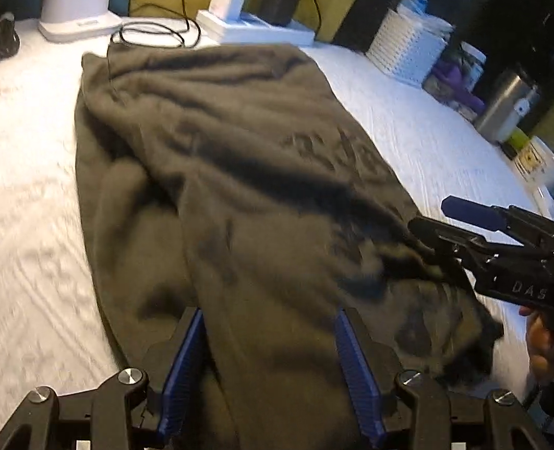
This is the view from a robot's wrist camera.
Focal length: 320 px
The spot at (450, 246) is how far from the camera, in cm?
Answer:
~17.2 centimetres.
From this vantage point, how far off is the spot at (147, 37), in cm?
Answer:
~31.7 centimetres.
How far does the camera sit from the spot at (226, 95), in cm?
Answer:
~23.0 centimetres.
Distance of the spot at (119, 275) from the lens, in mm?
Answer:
~132 millimetres.
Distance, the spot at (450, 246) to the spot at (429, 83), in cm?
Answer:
~50.2 centimetres.
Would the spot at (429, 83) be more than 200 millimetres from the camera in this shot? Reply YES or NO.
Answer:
YES.
